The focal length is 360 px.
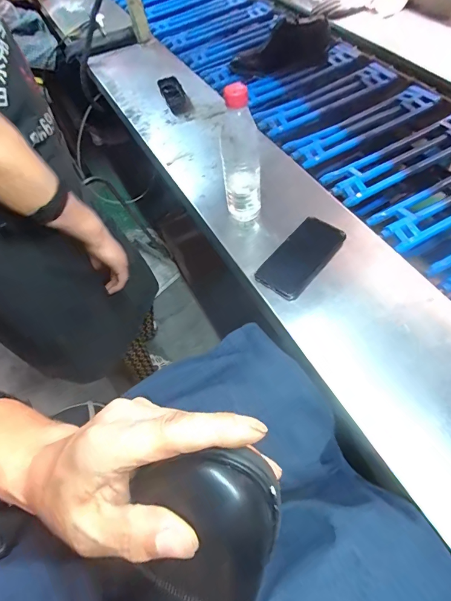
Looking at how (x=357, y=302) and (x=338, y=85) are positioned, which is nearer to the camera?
(x=357, y=302)

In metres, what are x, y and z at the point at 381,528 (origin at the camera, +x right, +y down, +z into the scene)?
(0.157, 0.230, 0.359)

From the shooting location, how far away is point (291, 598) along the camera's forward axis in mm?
343

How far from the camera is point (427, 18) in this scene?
1083 millimetres

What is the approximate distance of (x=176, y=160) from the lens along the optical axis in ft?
2.653

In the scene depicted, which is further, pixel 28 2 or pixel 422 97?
pixel 28 2

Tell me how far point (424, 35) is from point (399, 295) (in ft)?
3.446

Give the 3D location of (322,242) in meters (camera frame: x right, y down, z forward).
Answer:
(0.167, -0.099, 0.614)

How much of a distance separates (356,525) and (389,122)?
0.866m

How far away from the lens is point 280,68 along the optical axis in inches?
40.98

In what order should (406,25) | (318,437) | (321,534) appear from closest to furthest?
(321,534) → (318,437) → (406,25)

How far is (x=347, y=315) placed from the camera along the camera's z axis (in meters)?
0.538

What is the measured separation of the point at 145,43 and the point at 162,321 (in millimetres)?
1002

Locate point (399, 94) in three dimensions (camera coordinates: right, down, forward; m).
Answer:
(0.453, -0.538, 0.928)

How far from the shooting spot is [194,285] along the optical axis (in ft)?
4.952

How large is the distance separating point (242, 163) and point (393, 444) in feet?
1.497

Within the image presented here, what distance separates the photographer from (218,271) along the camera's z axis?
144.4 cm

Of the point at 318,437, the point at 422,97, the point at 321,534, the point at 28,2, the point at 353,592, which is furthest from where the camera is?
the point at 28,2

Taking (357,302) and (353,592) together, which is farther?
(357,302)

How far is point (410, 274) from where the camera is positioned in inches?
22.65

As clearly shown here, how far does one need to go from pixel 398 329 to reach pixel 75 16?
6.595ft

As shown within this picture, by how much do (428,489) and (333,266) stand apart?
1.084ft

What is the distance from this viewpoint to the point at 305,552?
368 mm
